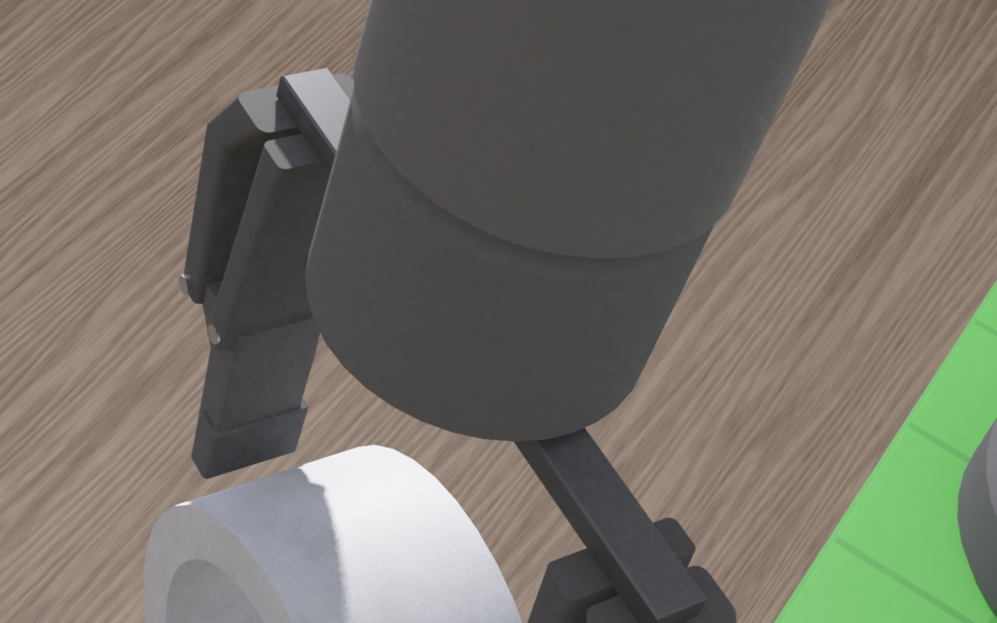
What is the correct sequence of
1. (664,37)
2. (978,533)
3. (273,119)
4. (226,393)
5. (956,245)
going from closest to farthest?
1. (664,37)
2. (273,119)
3. (226,393)
4. (978,533)
5. (956,245)

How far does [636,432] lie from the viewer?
1.488 m

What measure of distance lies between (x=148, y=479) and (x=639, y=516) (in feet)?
3.729

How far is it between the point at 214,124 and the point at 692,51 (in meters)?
0.151

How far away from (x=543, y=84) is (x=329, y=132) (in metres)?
0.107

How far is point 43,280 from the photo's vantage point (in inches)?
58.88

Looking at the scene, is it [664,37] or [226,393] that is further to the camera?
[226,393]

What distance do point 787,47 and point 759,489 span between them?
124.5 centimetres

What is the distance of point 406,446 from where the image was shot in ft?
4.752

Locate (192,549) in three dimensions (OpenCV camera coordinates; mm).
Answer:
(-68, 53, 403)

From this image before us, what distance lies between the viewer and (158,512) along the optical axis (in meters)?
1.381

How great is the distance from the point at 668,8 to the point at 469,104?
0.034 metres

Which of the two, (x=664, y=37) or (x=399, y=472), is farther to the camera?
(x=399, y=472)

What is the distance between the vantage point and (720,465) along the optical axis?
1.481 m

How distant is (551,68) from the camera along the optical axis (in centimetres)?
24.5

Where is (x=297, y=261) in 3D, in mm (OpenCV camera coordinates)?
(-42, -10, 376)

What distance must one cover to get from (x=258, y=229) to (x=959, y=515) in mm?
318

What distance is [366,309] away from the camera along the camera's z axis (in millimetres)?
293

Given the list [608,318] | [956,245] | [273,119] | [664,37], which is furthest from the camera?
[956,245]

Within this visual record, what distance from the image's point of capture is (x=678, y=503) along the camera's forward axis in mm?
1453

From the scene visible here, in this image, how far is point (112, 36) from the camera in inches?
65.80

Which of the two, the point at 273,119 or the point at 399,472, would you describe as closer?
the point at 273,119

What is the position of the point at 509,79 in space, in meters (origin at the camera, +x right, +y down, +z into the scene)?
(0.001, -0.032, 0.249)
